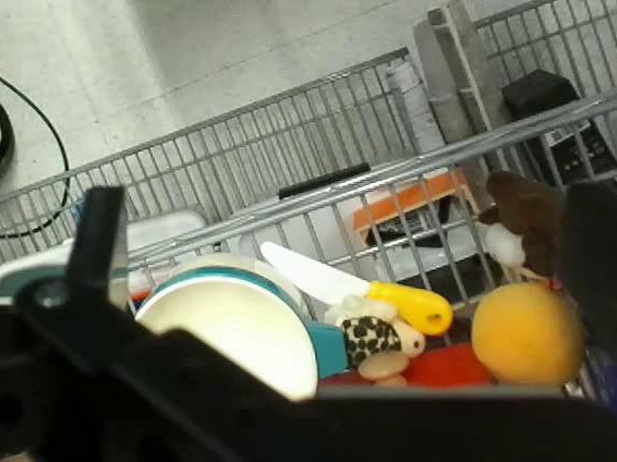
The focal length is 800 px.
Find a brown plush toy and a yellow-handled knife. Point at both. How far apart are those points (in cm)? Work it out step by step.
Brown plush toy: pixel (522, 221), depth ~ 48.7 cm
Yellow-handled knife: pixel (425, 308), depth ~ 51.8 cm
Difference in the image plane ~ 7.8 cm
Depth difference = 51.8 - 48.7 = 3.1 cm
Total distance = sqrt(difference in the image plane**2 + depth difference**2) = sqrt(7.8**2 + 3.1**2) = 8.4 cm
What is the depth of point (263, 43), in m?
1.234
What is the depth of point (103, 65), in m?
1.282
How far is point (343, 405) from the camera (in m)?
0.095
